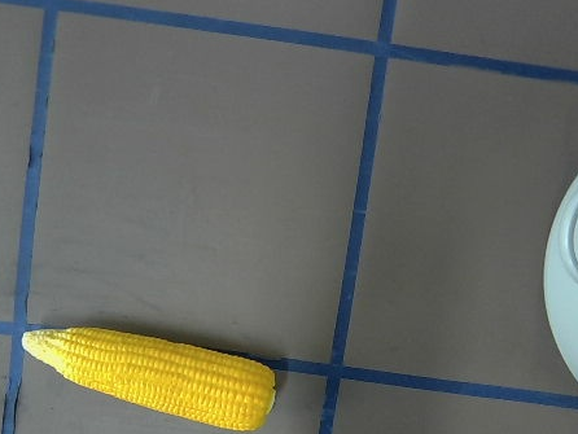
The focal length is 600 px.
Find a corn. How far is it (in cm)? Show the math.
Pixel: (197, 384)
Endpoints: (22, 343), (272, 402)
Size in pixels = √((272 − 22)² + (402 − 343)²) = 257 px
Real size ≈ 18.3 cm
Depth = focal length × real size / size in pixels = 600 × 18.3 / 257 = 42.7 cm
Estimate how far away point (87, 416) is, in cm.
46.0
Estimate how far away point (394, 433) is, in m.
0.459
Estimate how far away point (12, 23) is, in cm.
43.1
